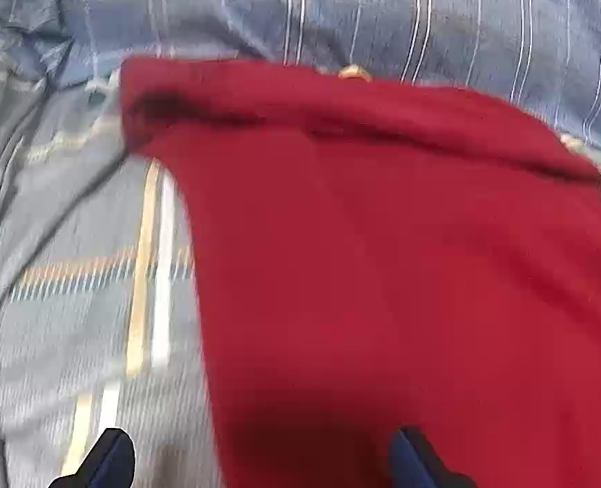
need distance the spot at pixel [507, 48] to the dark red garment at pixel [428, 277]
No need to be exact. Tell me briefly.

Approximately 45cm.

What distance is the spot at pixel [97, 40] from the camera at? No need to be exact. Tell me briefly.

42cm or so.

